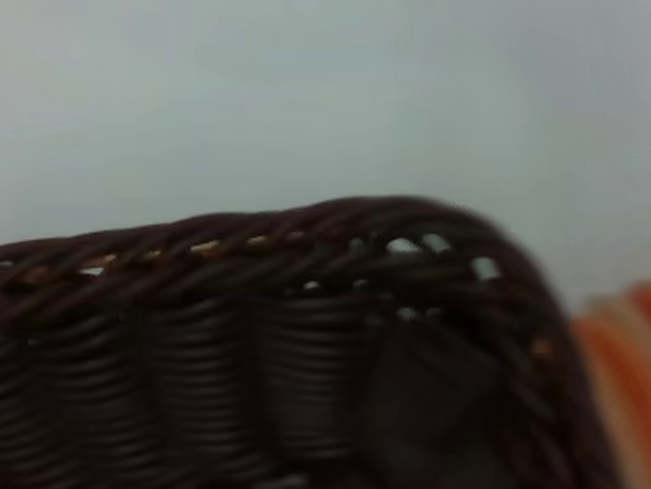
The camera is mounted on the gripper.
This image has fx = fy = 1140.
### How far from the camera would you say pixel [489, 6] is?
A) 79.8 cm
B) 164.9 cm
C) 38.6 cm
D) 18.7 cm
C) 38.6 cm

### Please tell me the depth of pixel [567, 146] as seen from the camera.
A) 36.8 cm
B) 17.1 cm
A) 36.8 cm

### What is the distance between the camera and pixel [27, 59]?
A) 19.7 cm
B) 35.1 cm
B) 35.1 cm

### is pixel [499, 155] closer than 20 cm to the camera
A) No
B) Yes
A) No

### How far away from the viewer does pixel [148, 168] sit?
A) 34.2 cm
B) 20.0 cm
A) 34.2 cm

